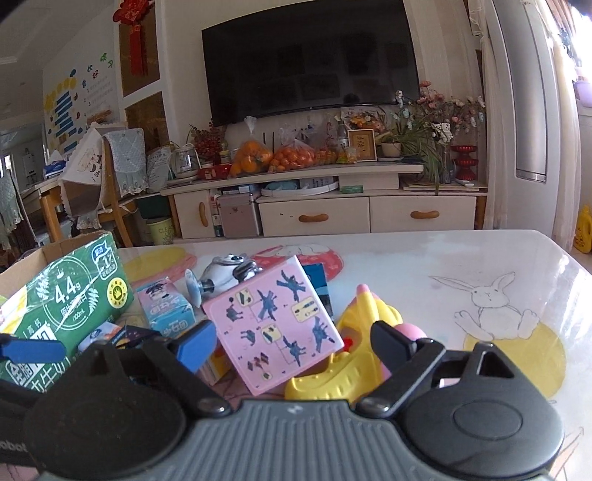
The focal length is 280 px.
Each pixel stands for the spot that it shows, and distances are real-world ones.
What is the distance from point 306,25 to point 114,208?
1473 mm

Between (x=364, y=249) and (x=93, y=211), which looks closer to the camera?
(x=364, y=249)

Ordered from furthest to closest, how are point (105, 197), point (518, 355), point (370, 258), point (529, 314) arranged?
point (105, 197)
point (370, 258)
point (529, 314)
point (518, 355)

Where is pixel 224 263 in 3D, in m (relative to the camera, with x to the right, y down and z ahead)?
(-0.076, 0.004, 0.286)

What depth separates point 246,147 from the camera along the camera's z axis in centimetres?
118.4

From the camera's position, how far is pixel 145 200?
58.41 inches

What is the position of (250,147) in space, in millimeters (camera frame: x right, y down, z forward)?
(-212, -519, 1181)

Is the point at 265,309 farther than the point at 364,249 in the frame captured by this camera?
No

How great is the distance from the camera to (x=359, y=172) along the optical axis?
1.152m

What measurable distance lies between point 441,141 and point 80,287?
136.5cm

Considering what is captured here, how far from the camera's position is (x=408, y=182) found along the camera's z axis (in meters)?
1.182

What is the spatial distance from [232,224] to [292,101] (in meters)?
0.716

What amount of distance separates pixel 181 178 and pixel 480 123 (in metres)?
1.594

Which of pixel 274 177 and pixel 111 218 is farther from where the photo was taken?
pixel 111 218

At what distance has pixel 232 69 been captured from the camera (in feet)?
4.004

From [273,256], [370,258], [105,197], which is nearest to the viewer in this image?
[370,258]

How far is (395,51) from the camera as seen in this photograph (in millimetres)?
1029

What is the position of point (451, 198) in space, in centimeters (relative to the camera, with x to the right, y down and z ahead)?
(69.7, -27.5, 107.8)

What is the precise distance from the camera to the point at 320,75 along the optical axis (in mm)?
1170

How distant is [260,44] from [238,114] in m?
0.432

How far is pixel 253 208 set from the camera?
4.300ft

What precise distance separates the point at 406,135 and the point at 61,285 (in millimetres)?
1372

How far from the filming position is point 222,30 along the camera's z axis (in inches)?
43.74
